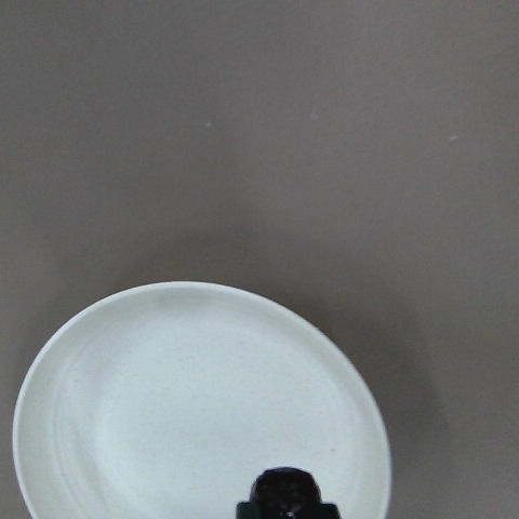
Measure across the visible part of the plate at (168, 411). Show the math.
Actual span ≈ 18.6 cm
Edge pixels: (17, 400), (374, 400)
Span in pixels = 374 − 17 = 357 px
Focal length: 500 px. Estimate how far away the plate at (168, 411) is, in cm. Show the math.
Distance from the camera = focal length × actual span ÷ span in pixels = 500 × 18.6 ÷ 357 = 26.1 cm
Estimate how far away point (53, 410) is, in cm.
27.5
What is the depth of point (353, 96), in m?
0.239
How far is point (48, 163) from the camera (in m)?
0.255
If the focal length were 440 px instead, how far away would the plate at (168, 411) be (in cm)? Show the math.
Distance from the camera = focal length × actual span ÷ span in pixels = 440 × 18.6 ÷ 357 = 22.9 cm
